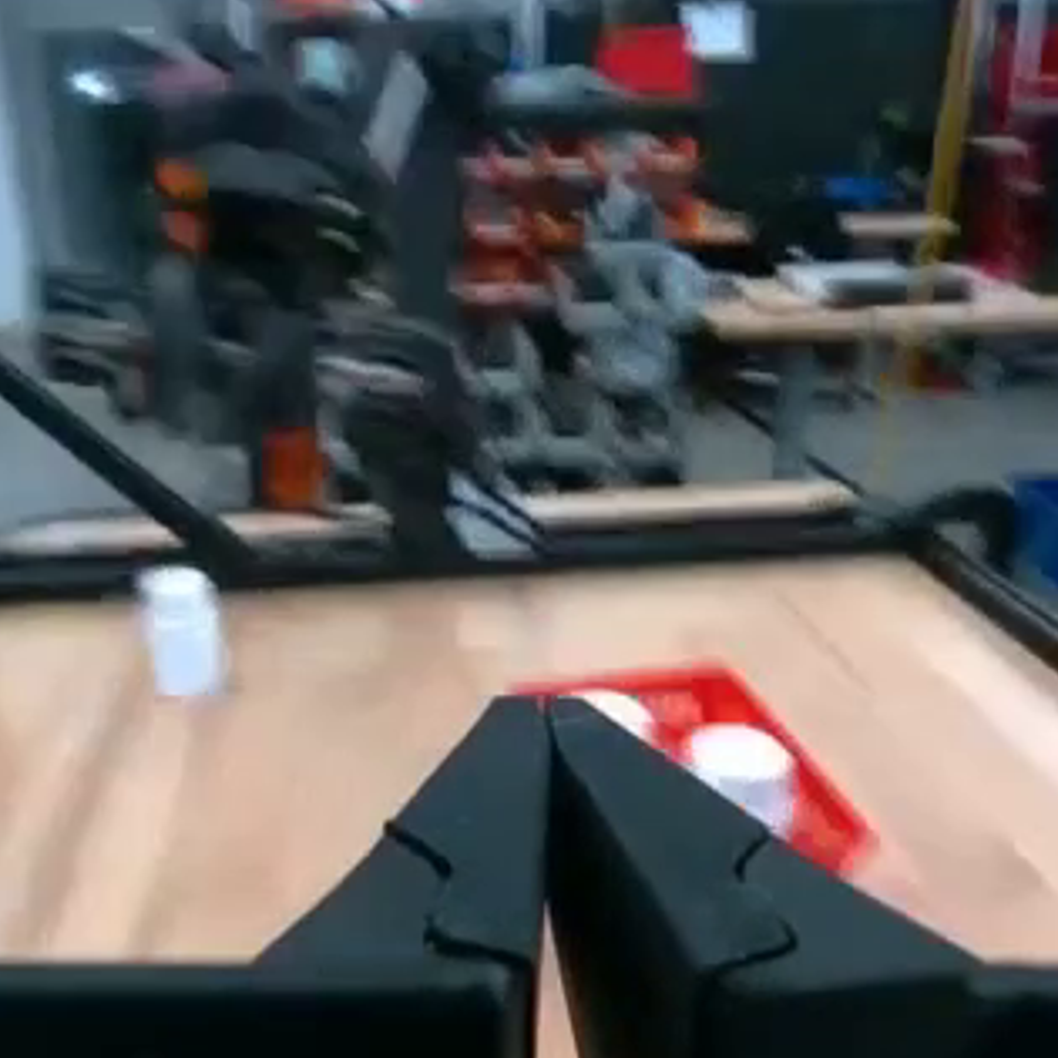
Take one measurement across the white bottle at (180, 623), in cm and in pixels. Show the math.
Real size ≈ 7.7 cm
Edge pixels: (174, 569), (190, 696)
Size in the image = sqrt((190 - 174)^2 + (696 - 569)^2) = 128 px
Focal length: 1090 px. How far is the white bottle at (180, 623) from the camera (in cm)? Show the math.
Depth = focal length * real size / size in the image = 1090 * 7.7 / 128 = 65.6 cm
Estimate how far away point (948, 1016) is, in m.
0.04
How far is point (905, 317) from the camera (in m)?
2.16
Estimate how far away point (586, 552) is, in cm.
80.7
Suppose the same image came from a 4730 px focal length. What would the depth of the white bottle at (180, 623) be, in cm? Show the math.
Depth = focal length * real size / size in the image = 4730 * 7.7 / 128 = 284.5 cm
